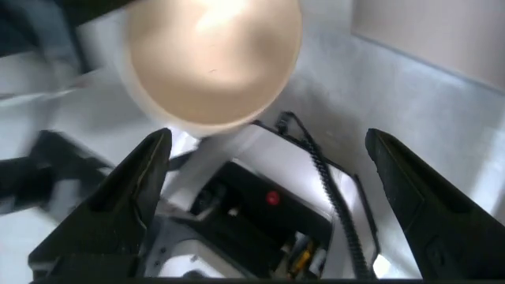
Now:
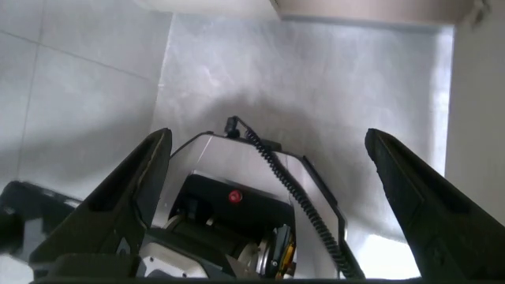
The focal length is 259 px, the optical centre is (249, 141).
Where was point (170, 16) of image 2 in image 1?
out of view
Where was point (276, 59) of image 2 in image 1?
[337, 63]
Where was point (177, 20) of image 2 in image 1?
out of view
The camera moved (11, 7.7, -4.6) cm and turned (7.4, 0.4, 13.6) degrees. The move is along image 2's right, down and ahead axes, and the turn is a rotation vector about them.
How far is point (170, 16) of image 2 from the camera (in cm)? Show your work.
In image 1: out of view, so can't triangulate
Estimated depth ≈ 89.2 cm
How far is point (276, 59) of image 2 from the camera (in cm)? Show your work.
In image 1: (337, 63)
Lens distortion: small
With the camera's turn undone = (337, 63) rotated by (-7.4, -0.4, -13.6) degrees = (316, 81)
Disparity in x = 316 − 276 = 40 px
Pixels from centre = 316 − 249 = 67 px
Depth = (focal length × move right − pixels from centre × move ahead) ÷ disparity = (259 × 11 − 67 × (-4.6)) ÷ 40 = (2849 − (-308.2)) ÷ 40 = 3157.2 ÷ 40 = 78.9 cm
